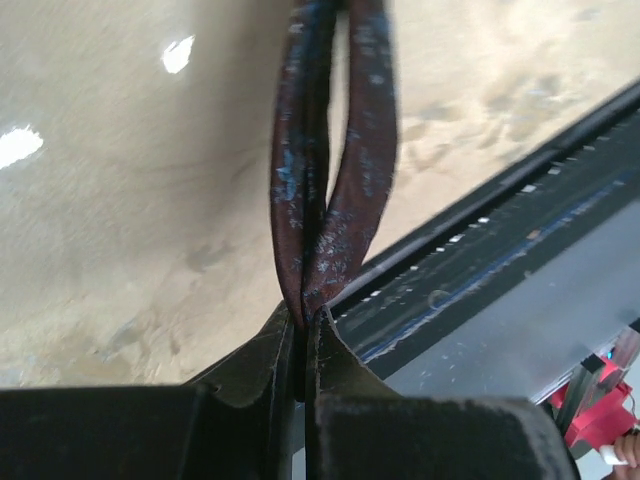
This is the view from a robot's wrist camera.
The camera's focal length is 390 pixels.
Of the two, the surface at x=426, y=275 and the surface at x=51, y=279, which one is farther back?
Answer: surface at x=426, y=275
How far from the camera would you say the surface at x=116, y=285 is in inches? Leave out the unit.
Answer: 6.6
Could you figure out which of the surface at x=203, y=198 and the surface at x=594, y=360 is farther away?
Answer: surface at x=594, y=360
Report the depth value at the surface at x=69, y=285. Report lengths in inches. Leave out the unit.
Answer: 6.2
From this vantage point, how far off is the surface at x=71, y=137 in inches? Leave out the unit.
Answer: 5.0
